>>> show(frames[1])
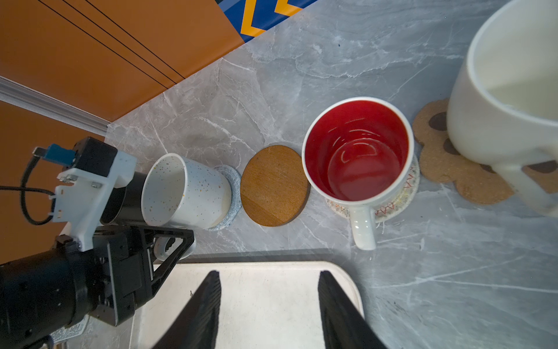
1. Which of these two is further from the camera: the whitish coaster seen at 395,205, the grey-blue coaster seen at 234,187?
the grey-blue coaster
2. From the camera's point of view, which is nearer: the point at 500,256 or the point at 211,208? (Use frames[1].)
the point at 500,256
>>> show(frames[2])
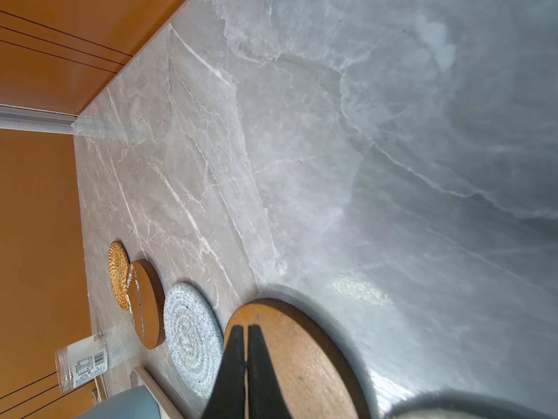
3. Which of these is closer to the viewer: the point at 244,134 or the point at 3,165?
the point at 244,134
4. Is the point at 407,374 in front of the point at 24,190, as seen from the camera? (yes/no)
yes
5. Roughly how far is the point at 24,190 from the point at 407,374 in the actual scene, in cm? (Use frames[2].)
roughly 79.2 centimetres
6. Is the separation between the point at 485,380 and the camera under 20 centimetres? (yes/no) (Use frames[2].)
yes
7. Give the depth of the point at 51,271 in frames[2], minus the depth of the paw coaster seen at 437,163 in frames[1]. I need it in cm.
34.7 centimetres
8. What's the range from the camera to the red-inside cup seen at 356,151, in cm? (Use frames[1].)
roughly 22.5 centimetres
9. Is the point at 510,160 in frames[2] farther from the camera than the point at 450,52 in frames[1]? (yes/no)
no
